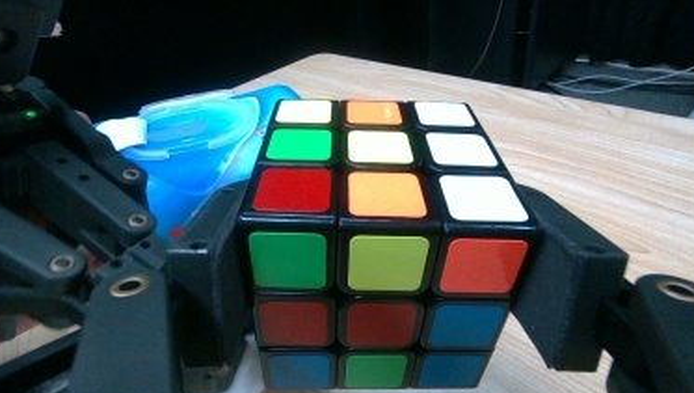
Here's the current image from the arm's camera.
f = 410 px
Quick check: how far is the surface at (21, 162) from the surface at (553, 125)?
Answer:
The distance is about 38.8 cm.
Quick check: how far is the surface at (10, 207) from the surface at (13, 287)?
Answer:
The distance is about 4.6 cm.
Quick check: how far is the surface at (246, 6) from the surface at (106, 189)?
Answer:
The distance is about 110.6 cm.
